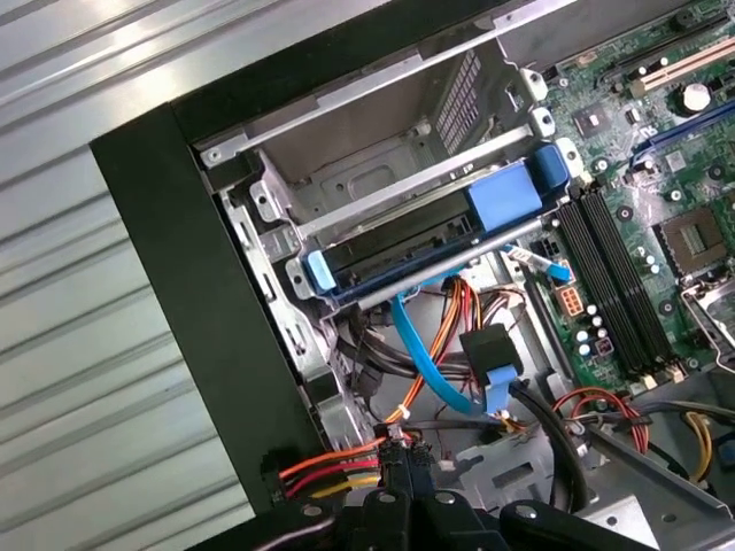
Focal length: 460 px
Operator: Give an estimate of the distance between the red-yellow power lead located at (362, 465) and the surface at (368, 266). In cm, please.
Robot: 8.0
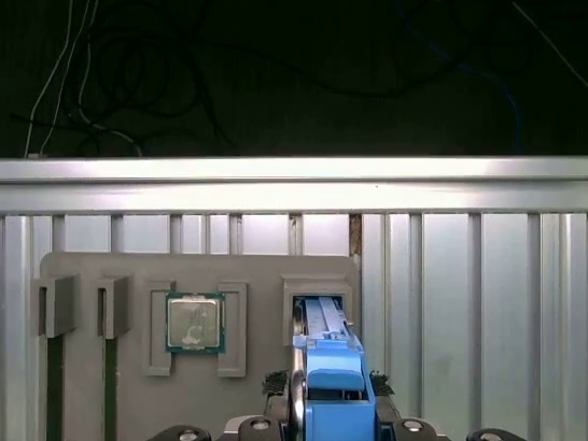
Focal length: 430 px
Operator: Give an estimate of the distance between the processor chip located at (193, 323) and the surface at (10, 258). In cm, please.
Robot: 13.4
